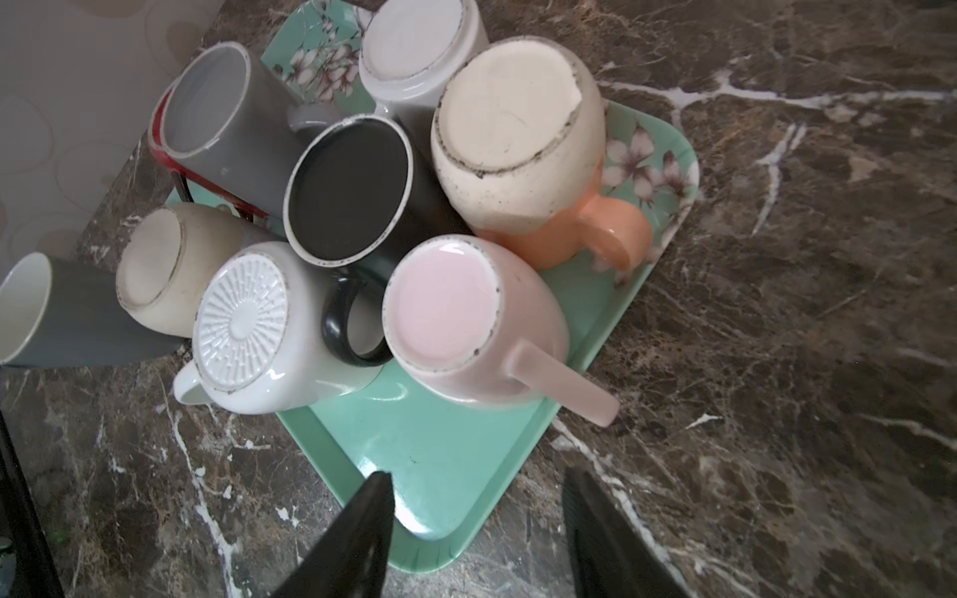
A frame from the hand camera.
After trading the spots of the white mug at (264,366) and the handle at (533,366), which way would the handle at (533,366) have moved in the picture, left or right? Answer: Left.
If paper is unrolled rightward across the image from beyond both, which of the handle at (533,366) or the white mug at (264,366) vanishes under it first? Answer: The white mug.
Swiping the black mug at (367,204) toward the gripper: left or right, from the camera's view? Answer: Right.
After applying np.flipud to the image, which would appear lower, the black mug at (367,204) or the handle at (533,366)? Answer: The black mug.
